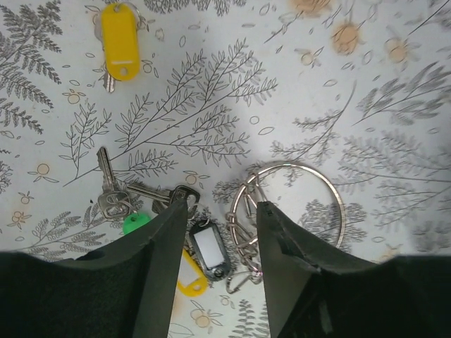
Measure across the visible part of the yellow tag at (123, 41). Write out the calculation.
Physical size ≈ 2.2 cm
Edge pixels: (103, 43), (136, 40)
Size in pixels = √((136 - 103)² + (43 - 40)²) = 33 px
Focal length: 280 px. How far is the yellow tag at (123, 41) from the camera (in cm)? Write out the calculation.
Depth = focal length · physical size / size in pixels = 280 · 2.2 / 33 = 18.7 cm
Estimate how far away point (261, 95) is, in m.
0.193
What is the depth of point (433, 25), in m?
0.188
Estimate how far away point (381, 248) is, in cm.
21.0
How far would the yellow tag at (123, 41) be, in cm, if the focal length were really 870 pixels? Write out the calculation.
Depth = focal length · physical size / size in pixels = 870 · 2.2 / 33 = 58.0 cm
